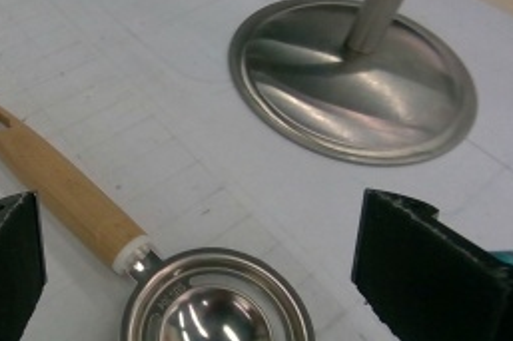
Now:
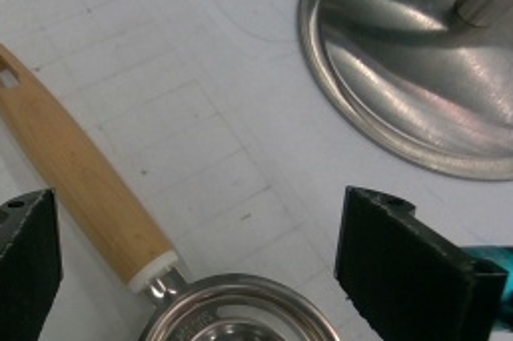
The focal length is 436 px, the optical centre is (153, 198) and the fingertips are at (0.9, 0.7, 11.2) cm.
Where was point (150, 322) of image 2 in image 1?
[133, 295]
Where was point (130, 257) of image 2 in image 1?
[111, 241]
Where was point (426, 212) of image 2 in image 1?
[353, 193]
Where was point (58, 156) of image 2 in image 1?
[46, 174]
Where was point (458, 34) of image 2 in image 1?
[351, 62]
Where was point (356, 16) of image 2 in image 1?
[273, 60]
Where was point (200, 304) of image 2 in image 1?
[175, 278]
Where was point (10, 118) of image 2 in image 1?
[5, 152]
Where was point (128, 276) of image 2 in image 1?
[111, 258]
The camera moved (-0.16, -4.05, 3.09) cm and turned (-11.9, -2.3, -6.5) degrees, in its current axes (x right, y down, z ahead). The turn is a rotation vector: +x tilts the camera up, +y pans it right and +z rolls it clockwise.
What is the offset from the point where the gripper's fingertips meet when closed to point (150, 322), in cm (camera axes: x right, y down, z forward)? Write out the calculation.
Same point in image 1: (133, 295)
Lens distortion: small
With the camera's turn undone = (133, 295) rotated by (11.9, 2.3, 6.5) degrees = (145, 201)
Parallax in y = 201 - 322 = -121 px
Pixels from centre = 201 - 198 = 3 px
Depth = (focal length * move down - pixels from centre * move ahead) / parallax = (436 * (-4.05) - 3 * 3.09) / (-121) = (-1765.8 - 9.27) / (-121) = -1775.07 / (-121) = 14.7 cm
Right of the camera = (x - centre x) * depth / focal length = (150 - 153) * 14.7 / 436 = -0.1 cm
Down from the camera = (y - centre y) * depth / focal length = (322 - 198) * 14.7 / 436 = 4.2 cm
Offset = (right, down, depth) - fingertips = (-0.1, 4.2, 14.7) - (0.9, 0.7, 11.2) = (-1.0, 3.5, 3.5) cm
Would closing now pinch that exact spot? no
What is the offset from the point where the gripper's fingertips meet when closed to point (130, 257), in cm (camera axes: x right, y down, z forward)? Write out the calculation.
Same point in image 1: (111, 241)
Lens distortion: small
With the camera's turn undone = (111, 241) rotated by (11.9, 2.3, 6.5) degrees = (129, 146)
Parallax in y = 146 - 257 = -111 px
Pixels from centre = 146 - 198 = -52 px
Depth = (focal length * move down - pixels from centre * move ahead) / parallax = (436 * (-4.05) - (-52) * 3.09) / (-111) = (-1765.8 - (-160.68)) / (-111) = -1605.12 / (-111) = 14.5 cm
Right of the camera = (x - centre x) * depth / focal length = (130 - 153) * 14.5 / 436 = -0.8 cm
Down from the camera = (y - centre y) * depth / focal length = (257 - 198) * 14.5 / 436 = 2.0 cm
Offset = (right, down, depth) - fingertips = (-0.8, 2.0, 14.5) - (0.9, 0.7, 11.2) = (-1.7, 1.3, 3.3) cm
Would closing now pinch that exact spot? no
